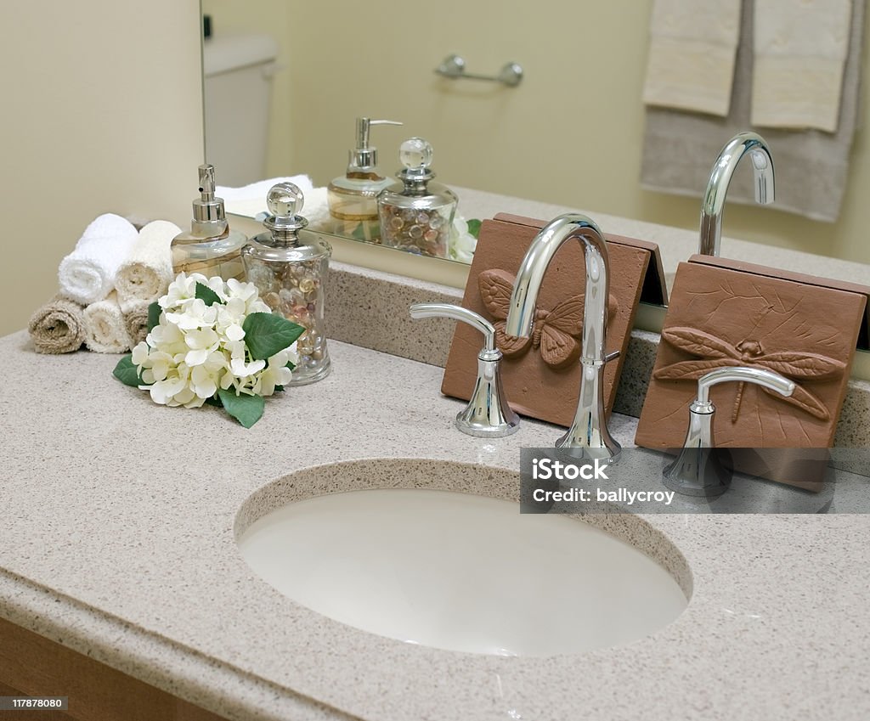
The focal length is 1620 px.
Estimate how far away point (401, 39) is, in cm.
155.1
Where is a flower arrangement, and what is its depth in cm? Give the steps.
Pixel: (213, 348)
Edges: (124, 357), (295, 352)
Apparent size = sqrt((295 - 124)^2 + (357 - 352)^2) = 171 px
Actual size: about 15.4 cm
Depth = focal length * actual size / apparent size = 1620 * 15.4 / 171 = 145.9 cm
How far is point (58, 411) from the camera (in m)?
1.453
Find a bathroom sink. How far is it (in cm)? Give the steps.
Pixel: (460, 571)
Edges: (240, 537), (686, 603)
Apparent size = sqrt((686 - 240)^2 + (603 - 537)^2) = 451 px
Actual size: about 38.5 cm
Depth = focal length * actual size / apparent size = 1620 * 38.5 / 451 = 138.3 cm
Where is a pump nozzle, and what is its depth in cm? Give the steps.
Pixel: (208, 206)
Edges: (206, 164), (209, 236)
Apparent size = sqrt((209 - 206)^2 + (236 - 164)^2) = 72 px
Actual size: about 6.8 cm
Depth = focal length * actual size / apparent size = 1620 * 6.8 / 72 = 153.0 cm
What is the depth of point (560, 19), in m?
1.468
